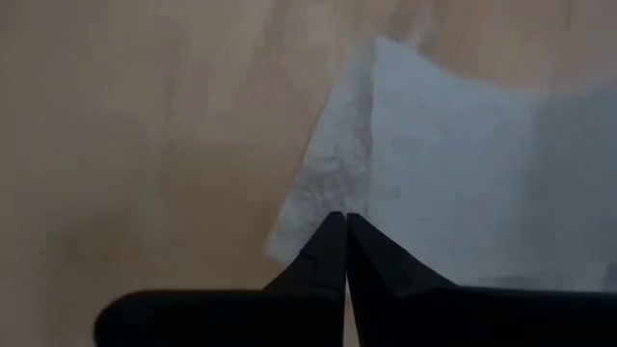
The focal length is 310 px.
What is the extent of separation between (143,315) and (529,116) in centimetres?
15.1

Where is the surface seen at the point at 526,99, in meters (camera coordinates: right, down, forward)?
(0.092, -0.032, 0.130)

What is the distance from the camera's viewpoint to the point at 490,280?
126 millimetres

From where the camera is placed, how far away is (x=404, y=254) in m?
0.074

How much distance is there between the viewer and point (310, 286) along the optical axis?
6.0 centimetres

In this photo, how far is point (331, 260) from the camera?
2.82 inches

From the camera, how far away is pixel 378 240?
8.3 cm

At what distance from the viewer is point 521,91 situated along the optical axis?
132 millimetres

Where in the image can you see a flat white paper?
[463,173]

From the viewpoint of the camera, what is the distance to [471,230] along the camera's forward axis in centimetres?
13.0

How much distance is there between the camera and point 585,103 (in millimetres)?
121

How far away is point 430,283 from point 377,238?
0.081 feet

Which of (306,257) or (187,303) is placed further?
(306,257)

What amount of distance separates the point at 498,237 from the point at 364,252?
82 mm

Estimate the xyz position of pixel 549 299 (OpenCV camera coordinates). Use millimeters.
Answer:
(27, 14, 35)

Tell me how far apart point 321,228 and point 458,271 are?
7.2 centimetres

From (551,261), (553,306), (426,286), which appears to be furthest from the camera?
(551,261)

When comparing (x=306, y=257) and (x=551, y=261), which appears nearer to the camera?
(x=306, y=257)
